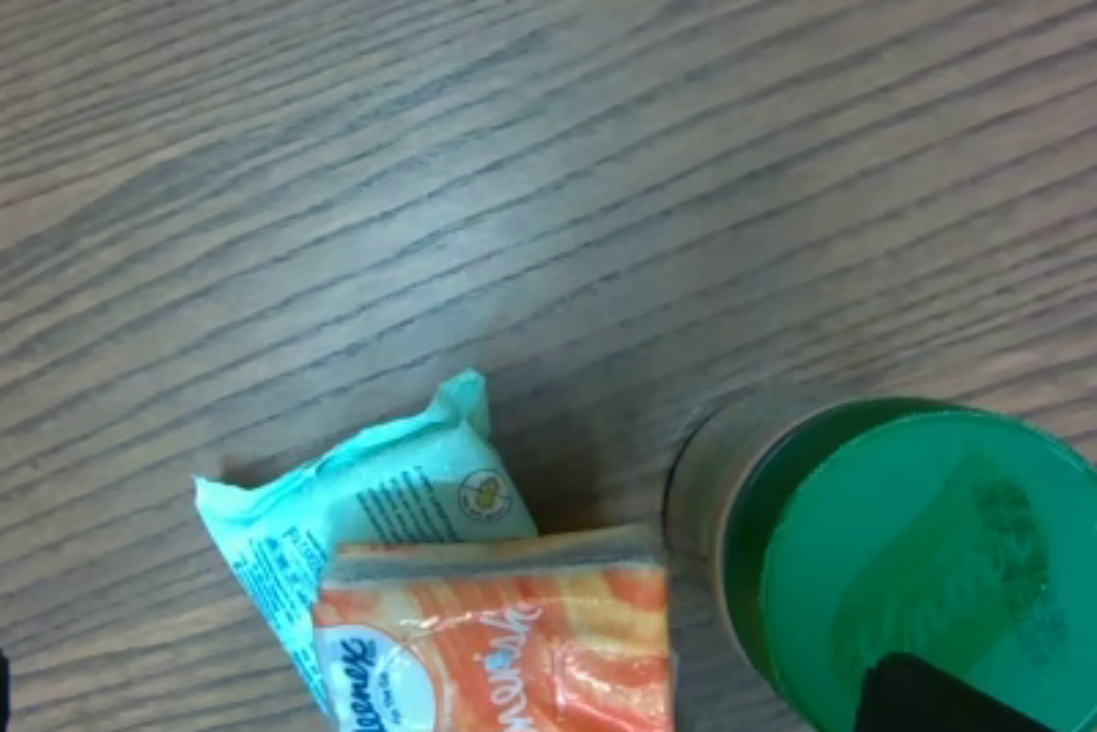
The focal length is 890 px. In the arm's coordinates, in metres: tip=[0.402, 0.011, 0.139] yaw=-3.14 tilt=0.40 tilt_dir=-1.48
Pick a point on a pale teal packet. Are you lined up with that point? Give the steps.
Pale teal packet: pixel (410, 483)
Going straight down, the gripper lands at: (455, 506)
Gap right in the image ~ -0.010 m
Gap up in the image ~ 0.005 m
Image right, in the arm's axes = (cos(yaw), sin(yaw)) = (cos(-3.14), sin(-3.14)) = (-1.000, -0.002)
Image up, in the arm's axes = (-sin(yaw), cos(yaw)) = (0.002, -1.000)
Move = gap right * image right + gap up * image up = -0.010 * (-1.000, -0.002) + 0.005 * (0.002, -1.000) = (0.010, -0.005) m
Target = tip + move = (0.402, 0.011) + (0.010, -0.005) = (0.412, 0.006) m
Distance to move = sqrt(0.010**2 + (-0.005)**2) = 0.011 m
Lined up (within 0.02 m)? 0.011 < 0.02, so yes
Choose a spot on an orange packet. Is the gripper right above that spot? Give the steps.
Orange packet: pixel (489, 642)
Going straight down, the gripper lands at: (455, 506)
Gap right in the image ~ 0.008 m
Gap up in the image ~ -0.025 m
Image right, in the arm's axes = (cos(yaw), sin(yaw)) = (cos(-3.14), sin(-3.14)) = (-1.000, -0.002)
Image up, in the arm's axes = (-sin(yaw), cos(yaw)) = (0.002, -1.000)
Move = gap right * image right + gap up * image up = 0.008 * (-1.000, -0.002) + (-0.025) * (0.002, -1.000) = (-0.008, 0.025) m
Target = tip + move = (0.402, 0.011) + (-0.008, 0.025) = (0.394, 0.036) m
Distance to move = sqrt((-0.008)**2 + 0.025**2) = 0.026 m
Lined up (within 0.02 m)? 0.026 >= 0.02, so no
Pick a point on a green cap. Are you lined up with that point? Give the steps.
Green cap: pixel (953, 549)
Going straight down, the gripper lands at: (455, 506)
Gap right in the image ~ 0.087 m
Gap up in the image ~ 0.003 m
Image right, in the arm's axes = (cos(yaw), sin(yaw)) = (cos(-3.14), sin(-3.14)) = (-1.000, -0.002)
Image up, in the arm's axes = (-sin(yaw), cos(yaw)) = (0.002, -1.000)
Move = gap right * image right + gap up * image up = 0.087 * (-1.000, -0.002) + 0.003 * (0.002, -1.000) = (-0.087, -0.003) m
Target = tip + move = (0.402, 0.011) + (-0.087, -0.003) = (0.315, 0.008) m
Distance to move = sqrt((-0.087)**2 + (-0.003)**2) = 0.087 m
Lined up (within 0.02 m)? 0.087 >= 0.02, so no
